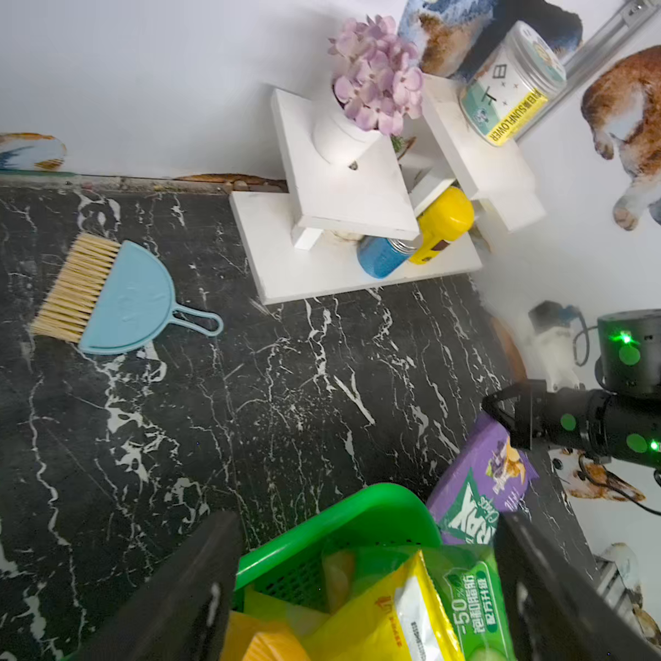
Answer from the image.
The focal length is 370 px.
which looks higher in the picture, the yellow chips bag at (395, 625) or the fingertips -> The fingertips are higher in the picture.
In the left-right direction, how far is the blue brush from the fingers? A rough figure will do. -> It's 26 cm left.
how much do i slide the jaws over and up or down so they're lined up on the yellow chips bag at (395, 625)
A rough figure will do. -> 2 cm right and 19 cm down to line up with the yellow chips bag at (395, 625).
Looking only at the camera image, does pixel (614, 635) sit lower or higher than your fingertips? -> Pixel (614, 635) is lower in the camera image.
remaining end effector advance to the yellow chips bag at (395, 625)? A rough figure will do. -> 7 cm forward.
